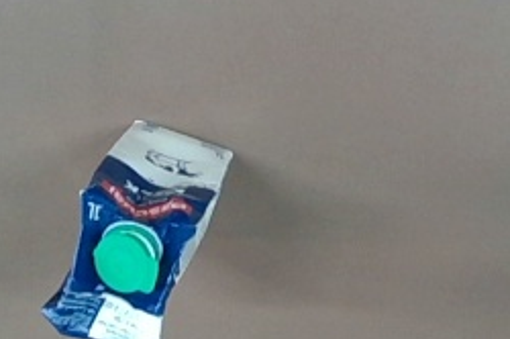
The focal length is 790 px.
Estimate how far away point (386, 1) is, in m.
0.549
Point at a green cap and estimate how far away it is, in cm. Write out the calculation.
Location: (129, 250)
Endpoints: (128, 223), (128, 293)
Size in the image = 293 - 223 = 70 px
Real size ≈ 3.4 cm
Distance from the camera = focal length × real size / size in the image = 790 × 3.4 / 70 = 38.4 cm
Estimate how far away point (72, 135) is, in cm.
57.2
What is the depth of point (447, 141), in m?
0.573
